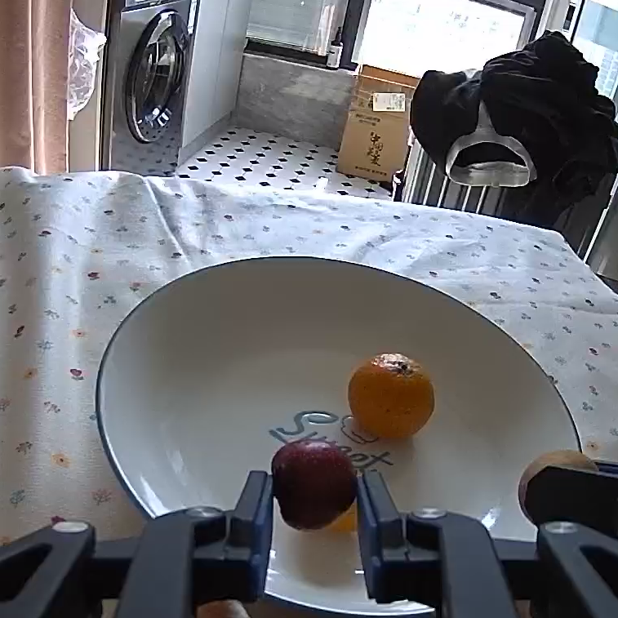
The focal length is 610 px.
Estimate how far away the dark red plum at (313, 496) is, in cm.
14.6
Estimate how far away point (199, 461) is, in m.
0.247
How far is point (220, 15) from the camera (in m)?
2.152
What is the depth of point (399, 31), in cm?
256.7
